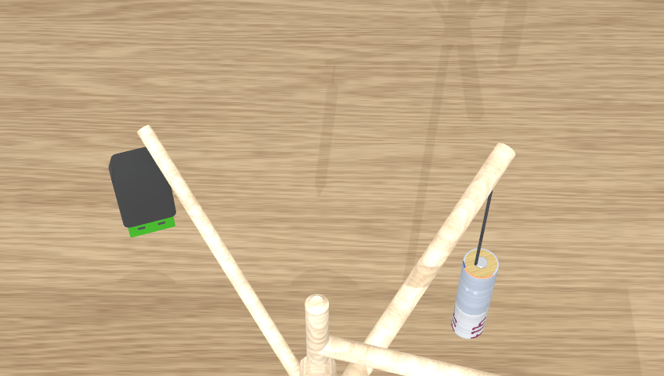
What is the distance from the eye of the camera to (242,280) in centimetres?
44.2

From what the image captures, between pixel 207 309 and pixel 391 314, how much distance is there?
1178mm

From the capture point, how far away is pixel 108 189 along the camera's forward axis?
5.725ft

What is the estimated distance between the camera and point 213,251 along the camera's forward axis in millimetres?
443

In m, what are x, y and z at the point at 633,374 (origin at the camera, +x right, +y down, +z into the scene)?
(0.423, 0.262, 1.565)

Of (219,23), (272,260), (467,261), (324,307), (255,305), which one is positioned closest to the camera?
(324,307)

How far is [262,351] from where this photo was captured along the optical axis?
1584mm

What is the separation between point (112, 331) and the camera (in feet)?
5.253

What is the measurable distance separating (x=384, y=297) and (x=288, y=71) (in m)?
0.461

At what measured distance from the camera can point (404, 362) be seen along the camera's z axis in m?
0.385

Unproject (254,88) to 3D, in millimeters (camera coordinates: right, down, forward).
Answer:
(-129, -167, 1866)

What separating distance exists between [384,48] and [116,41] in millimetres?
463

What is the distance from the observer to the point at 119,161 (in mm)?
455

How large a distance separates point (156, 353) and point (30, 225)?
303mm

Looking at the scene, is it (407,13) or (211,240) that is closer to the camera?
(211,240)

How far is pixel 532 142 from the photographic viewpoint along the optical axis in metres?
1.803

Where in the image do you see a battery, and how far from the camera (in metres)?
(474, 293), 0.573 metres

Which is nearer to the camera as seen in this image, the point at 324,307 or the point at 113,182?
the point at 324,307
